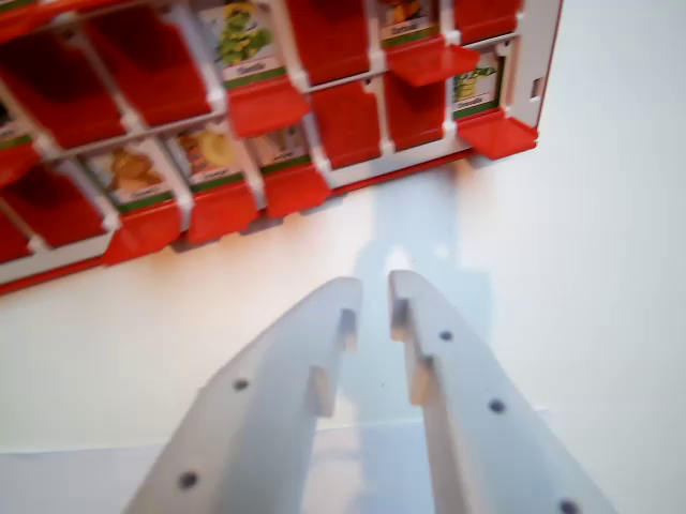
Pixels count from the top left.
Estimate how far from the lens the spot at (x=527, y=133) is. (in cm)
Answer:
16.2 centimeters
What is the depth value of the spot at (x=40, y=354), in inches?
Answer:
6.8 inches
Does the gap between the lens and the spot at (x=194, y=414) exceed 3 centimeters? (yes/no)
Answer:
yes
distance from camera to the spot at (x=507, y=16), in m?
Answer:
0.147 meters
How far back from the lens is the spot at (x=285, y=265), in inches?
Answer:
7.3 inches
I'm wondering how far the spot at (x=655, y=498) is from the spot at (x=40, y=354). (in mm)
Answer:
323 millimeters
